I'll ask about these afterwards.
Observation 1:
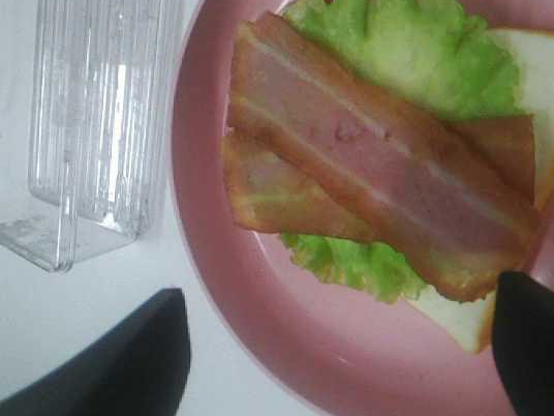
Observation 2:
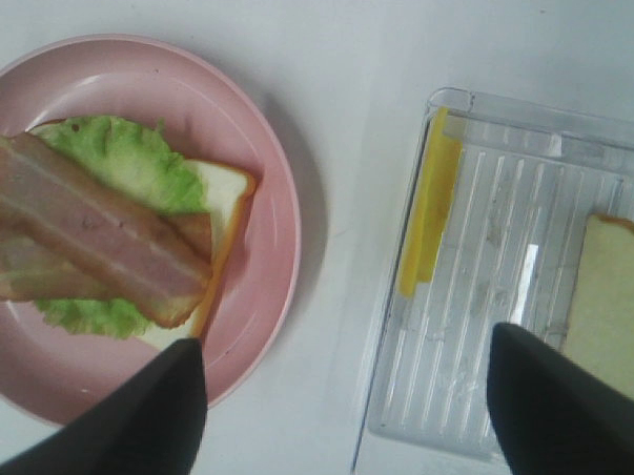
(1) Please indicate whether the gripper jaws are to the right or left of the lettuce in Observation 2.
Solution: Right.
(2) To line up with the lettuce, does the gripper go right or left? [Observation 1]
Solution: Right.
